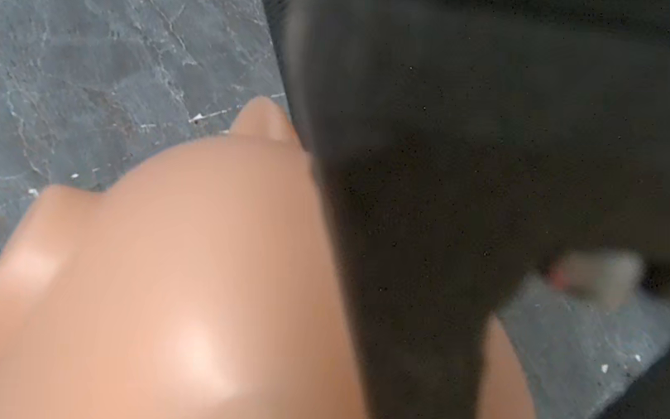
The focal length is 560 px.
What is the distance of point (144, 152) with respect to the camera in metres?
0.204

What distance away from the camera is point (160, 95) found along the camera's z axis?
22.0cm

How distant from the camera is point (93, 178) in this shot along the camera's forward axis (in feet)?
0.626

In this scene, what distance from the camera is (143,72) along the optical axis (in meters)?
0.222

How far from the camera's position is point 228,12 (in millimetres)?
257

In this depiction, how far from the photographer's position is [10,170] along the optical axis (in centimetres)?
18.0
